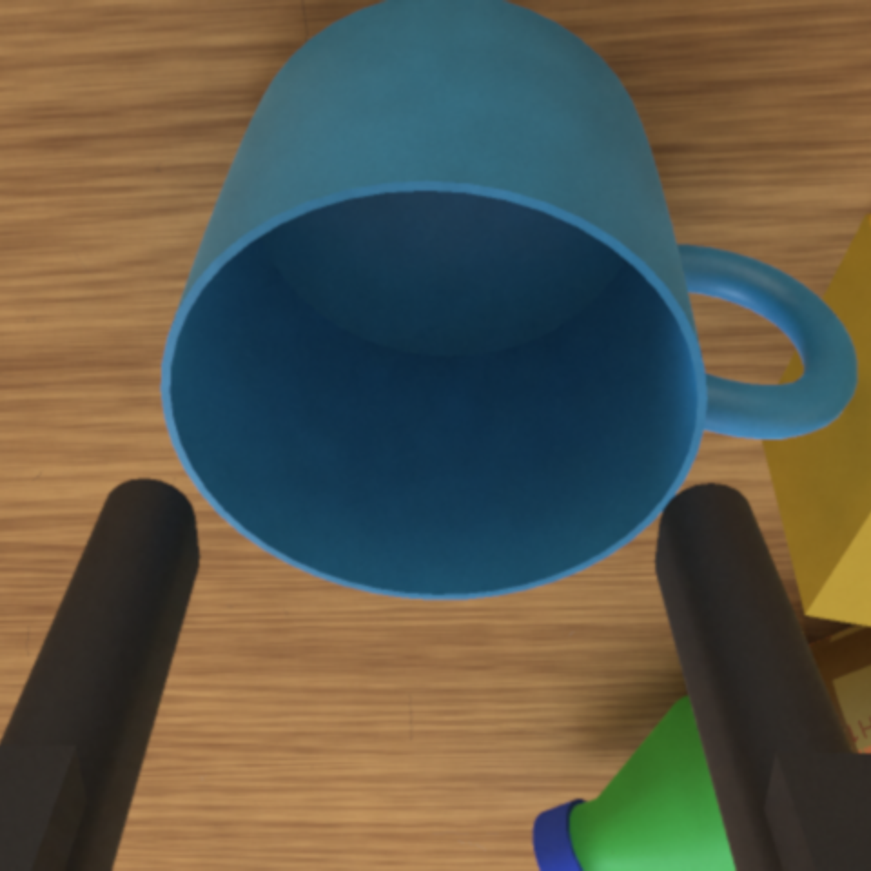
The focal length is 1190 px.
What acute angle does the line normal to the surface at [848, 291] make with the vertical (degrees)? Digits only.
90
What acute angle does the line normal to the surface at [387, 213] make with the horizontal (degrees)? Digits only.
90
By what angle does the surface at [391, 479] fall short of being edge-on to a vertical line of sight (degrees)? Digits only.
1
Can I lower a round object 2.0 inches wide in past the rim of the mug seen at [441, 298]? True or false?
true
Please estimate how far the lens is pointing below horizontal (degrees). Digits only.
48
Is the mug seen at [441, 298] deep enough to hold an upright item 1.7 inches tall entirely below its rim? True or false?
true
